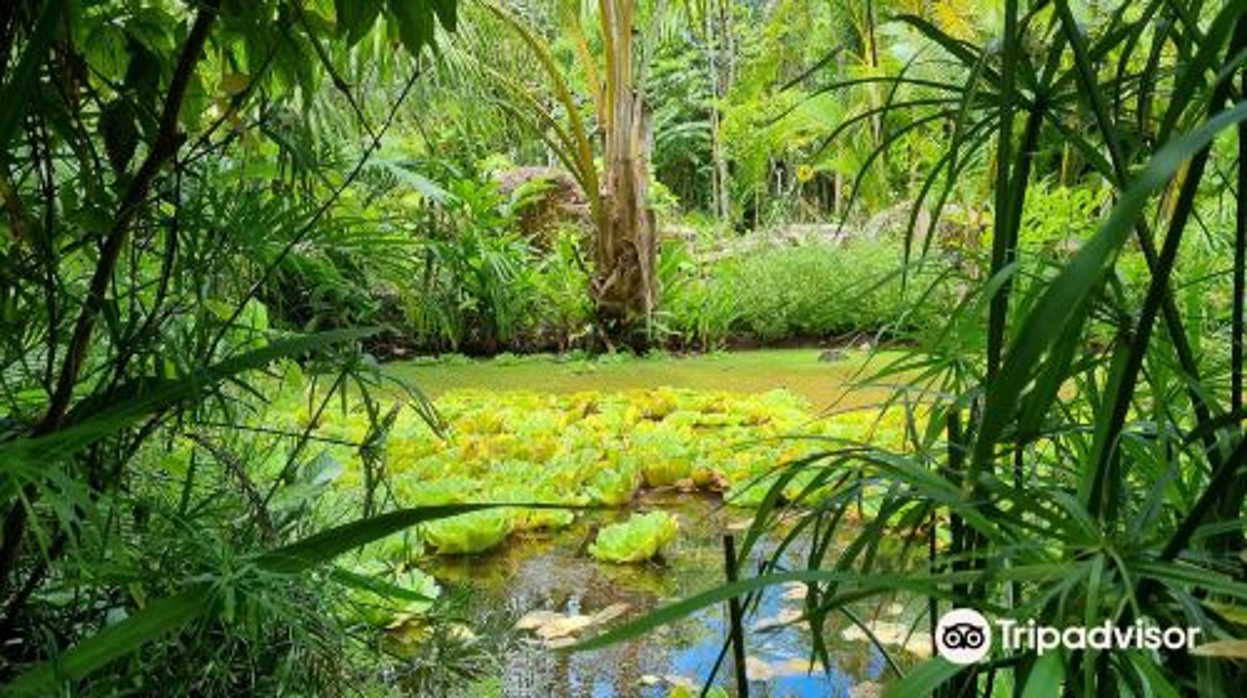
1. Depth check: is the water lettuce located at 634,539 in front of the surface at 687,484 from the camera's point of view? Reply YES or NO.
YES
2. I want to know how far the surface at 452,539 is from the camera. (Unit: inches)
Maybe 183.2 inches.
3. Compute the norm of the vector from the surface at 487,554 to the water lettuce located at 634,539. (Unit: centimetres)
About 45.9 centimetres.
